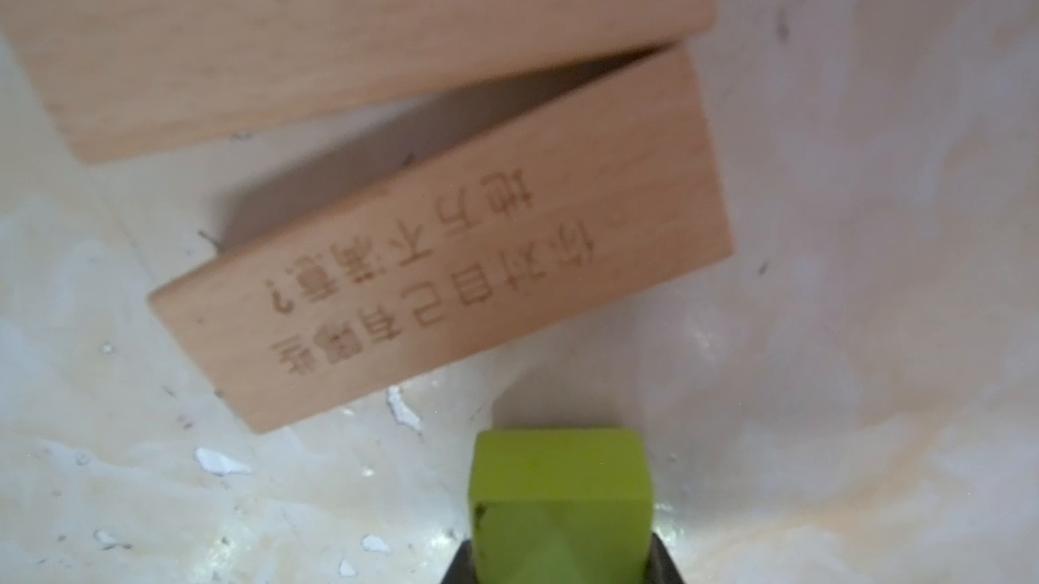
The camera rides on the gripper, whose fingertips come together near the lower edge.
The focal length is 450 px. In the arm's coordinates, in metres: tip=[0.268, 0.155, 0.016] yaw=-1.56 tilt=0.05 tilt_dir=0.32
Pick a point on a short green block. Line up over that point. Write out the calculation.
Short green block: pixel (563, 495)
Where the gripper would land: (559, 567)
Error right in the picture ≈ 0.001 m
Error up in the picture ≈ 0.028 m
Picture right, in the arm's axes = (cos(yaw), sin(yaw)) = (cos(-1.56), sin(-1.56)) = (0.011, -1.000)
Picture up, in the arm's axes = (-sin(yaw), cos(yaw)) = (1.000, 0.011)
Move = error right * picture right + error up * picture up = 0.001 * (0.011, -1.000) + 0.028 * (1.000, 0.011) = (0.028, -0.001) m
Target = tip + move = (0.268, 0.155) + (0.028, -0.001) = (0.296, 0.154) m
Distance to move = sqrt(0.028^2 + (-0.001)^2) = 0.028 m
Lined up already (within 0.02 m)? 0.028 >= 0.02, so no
